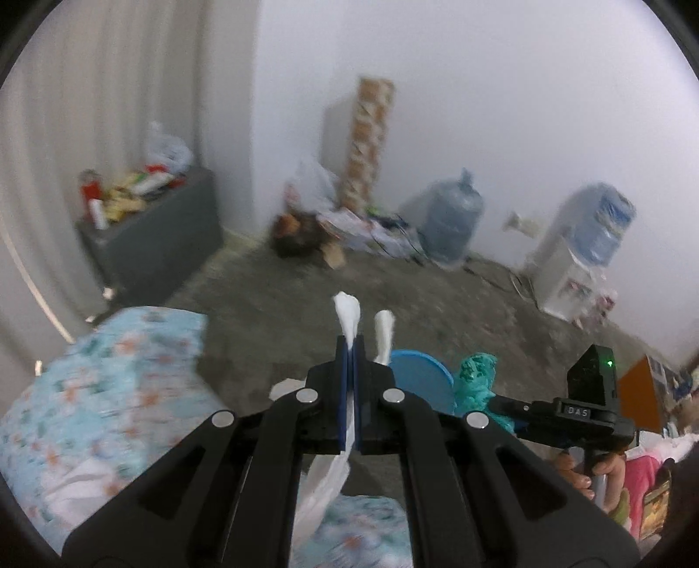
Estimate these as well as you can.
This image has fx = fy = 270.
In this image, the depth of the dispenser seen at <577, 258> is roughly 952 mm.
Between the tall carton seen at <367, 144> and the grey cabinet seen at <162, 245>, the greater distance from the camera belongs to the tall carton.
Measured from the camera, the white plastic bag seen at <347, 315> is 126 mm away.
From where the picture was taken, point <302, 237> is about 1129 mm away.
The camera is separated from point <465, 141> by 1092 mm.
